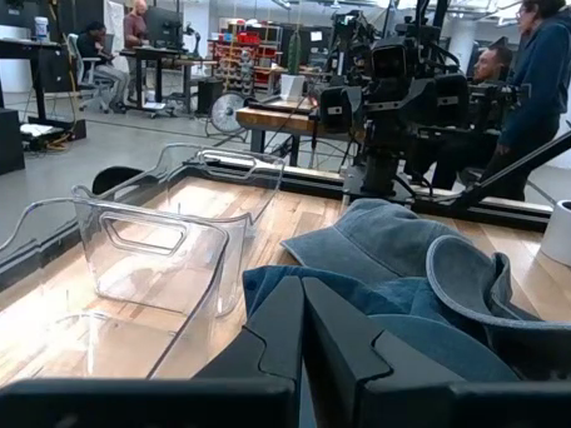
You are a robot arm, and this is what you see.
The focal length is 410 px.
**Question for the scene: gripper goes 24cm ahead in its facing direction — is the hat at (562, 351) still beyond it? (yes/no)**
No.

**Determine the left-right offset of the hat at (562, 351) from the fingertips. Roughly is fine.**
Probably 18cm right.

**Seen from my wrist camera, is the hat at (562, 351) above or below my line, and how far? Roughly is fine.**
Offset is 11cm down.

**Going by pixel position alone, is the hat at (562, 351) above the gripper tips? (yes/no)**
No.

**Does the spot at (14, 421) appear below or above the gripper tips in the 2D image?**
The spot at (14, 421) appears below the gripper tips in the 2D image.

